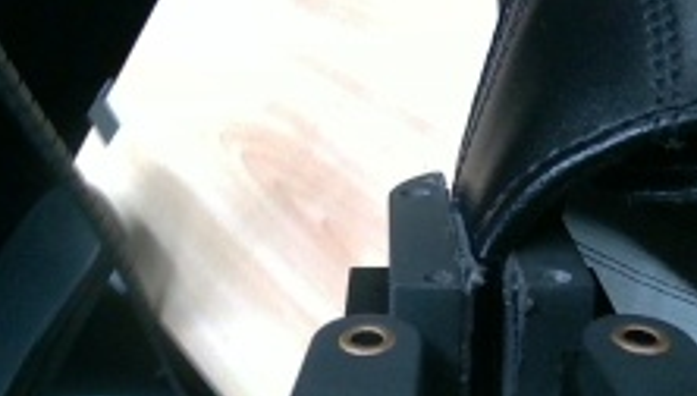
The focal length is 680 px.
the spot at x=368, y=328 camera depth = 75 millimeters
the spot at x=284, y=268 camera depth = 420 millimeters
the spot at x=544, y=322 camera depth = 77 millimeters
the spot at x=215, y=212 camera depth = 468 millimeters
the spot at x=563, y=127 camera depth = 81 millimeters
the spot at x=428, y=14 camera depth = 391 millimeters
